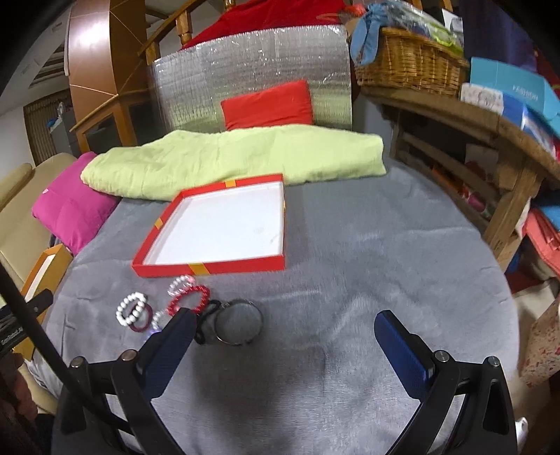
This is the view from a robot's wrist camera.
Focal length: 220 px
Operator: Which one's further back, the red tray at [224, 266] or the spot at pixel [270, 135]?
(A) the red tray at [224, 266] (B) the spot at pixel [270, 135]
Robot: (B) the spot at pixel [270, 135]
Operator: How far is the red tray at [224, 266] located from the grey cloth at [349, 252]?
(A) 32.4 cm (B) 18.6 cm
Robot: (B) 18.6 cm
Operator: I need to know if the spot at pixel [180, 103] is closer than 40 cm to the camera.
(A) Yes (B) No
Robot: (B) No
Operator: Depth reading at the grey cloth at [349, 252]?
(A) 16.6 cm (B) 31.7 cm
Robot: (B) 31.7 cm
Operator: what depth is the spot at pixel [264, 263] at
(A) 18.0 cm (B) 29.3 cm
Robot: (B) 29.3 cm
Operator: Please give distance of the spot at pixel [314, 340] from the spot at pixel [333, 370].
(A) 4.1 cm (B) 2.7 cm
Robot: (A) 4.1 cm
